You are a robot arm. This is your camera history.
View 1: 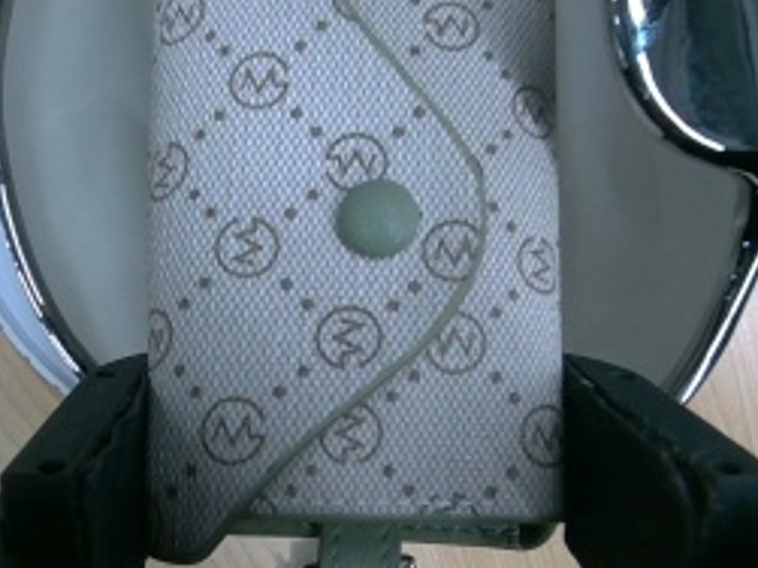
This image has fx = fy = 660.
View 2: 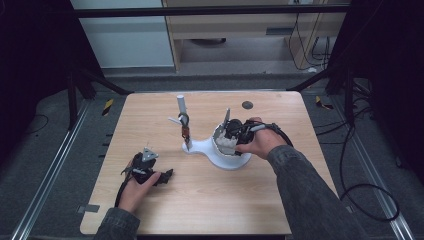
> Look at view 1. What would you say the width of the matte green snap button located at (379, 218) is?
1.0 centimetres
